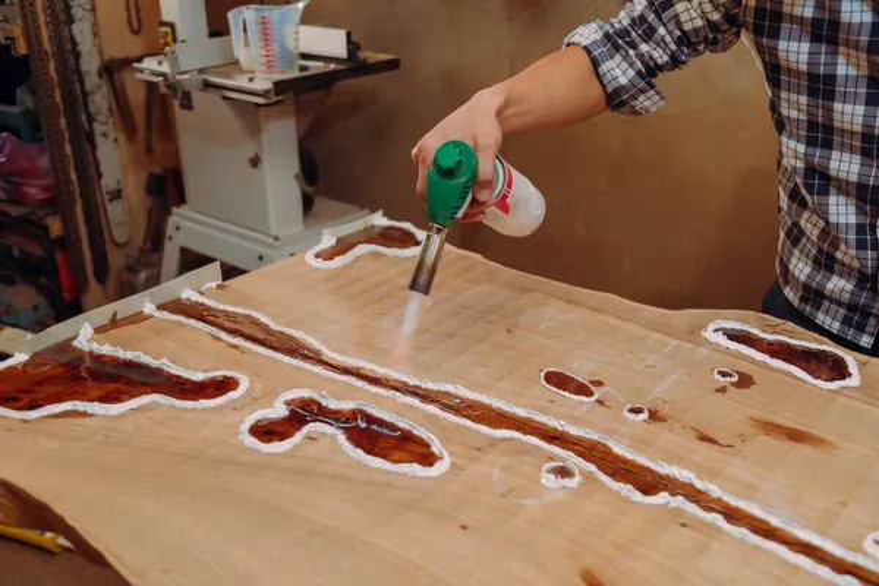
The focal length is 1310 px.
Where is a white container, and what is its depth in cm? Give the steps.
Location: (514, 202)
Endpoints: (500, 156), (523, 235)
Span in pixels = √((523 − 500)² + (235 − 156)²) = 82 px
Actual span ≈ 9.0 cm
Distance = focal length × actual span ÷ span in pixels = 1310 × 9.0 ÷ 82 = 143.8 cm
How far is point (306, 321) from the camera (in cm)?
141.4
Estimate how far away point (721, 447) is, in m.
1.227
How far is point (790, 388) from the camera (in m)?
1.316
